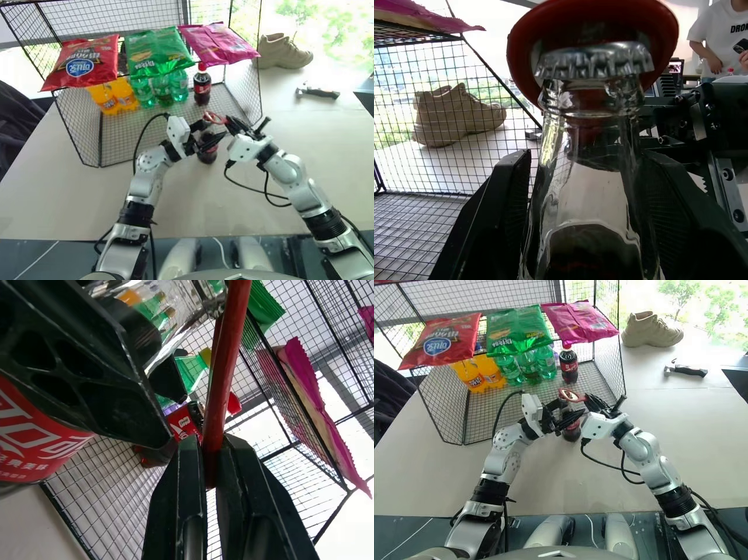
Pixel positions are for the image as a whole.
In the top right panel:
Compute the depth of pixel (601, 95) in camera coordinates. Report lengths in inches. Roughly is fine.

Estimated at 3 inches.

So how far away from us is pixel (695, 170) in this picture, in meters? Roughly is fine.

The camera is 0.13 meters from pixel (695, 170).

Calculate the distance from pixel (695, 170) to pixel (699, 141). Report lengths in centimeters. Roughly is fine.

Roughly 2 centimeters in a straight line.

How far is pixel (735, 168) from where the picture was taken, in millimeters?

Depth: 129 millimeters.

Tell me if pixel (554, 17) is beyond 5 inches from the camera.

no

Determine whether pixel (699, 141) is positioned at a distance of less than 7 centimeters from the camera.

no

